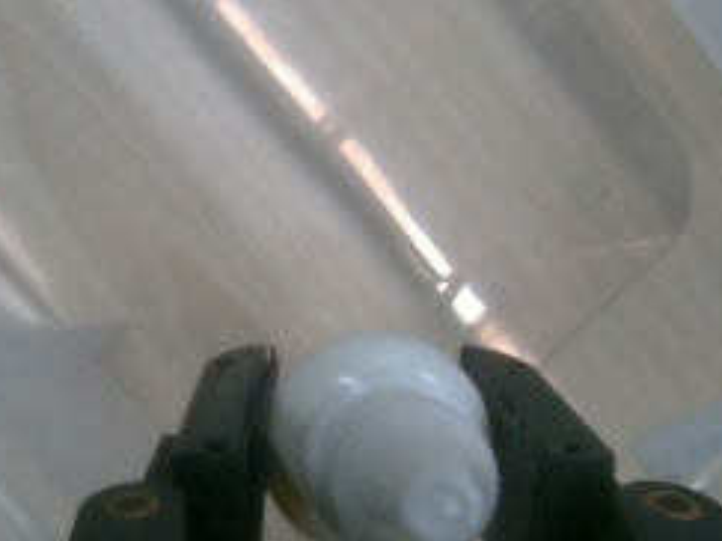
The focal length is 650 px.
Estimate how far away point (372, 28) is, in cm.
18.7
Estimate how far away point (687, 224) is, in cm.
19.5
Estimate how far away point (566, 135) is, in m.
0.192
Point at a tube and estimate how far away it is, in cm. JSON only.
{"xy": [387, 444], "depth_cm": 7.5}
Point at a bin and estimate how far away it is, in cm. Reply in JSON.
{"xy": [43, 221], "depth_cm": 18.9}
